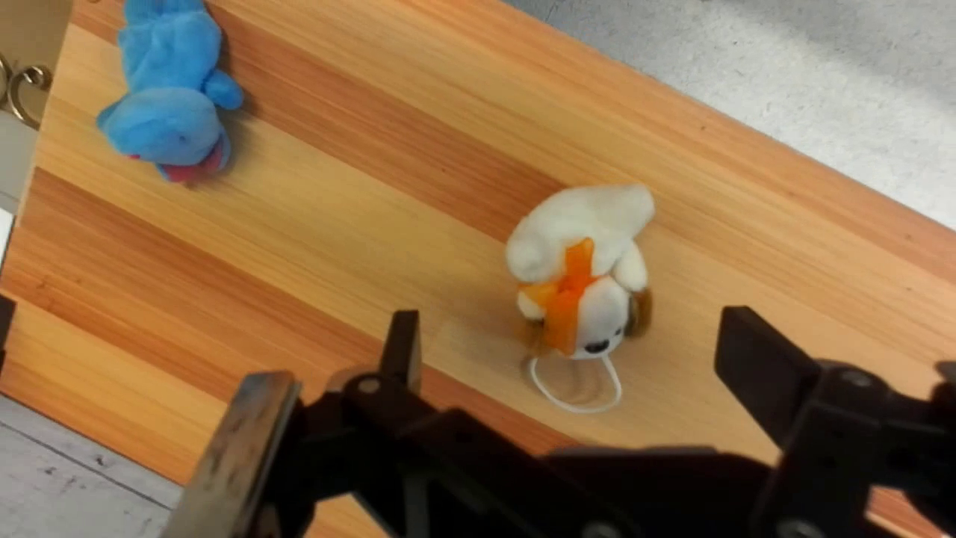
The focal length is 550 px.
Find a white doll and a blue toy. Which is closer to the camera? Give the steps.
White doll: pixel (576, 260), depth ≈ 21.2 cm
Blue toy: pixel (160, 125), depth ≈ 18.8 cm
Depths: 18.8 < 21.2
Answer: blue toy
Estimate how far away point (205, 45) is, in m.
0.202
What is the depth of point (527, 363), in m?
0.246
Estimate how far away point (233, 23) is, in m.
0.219
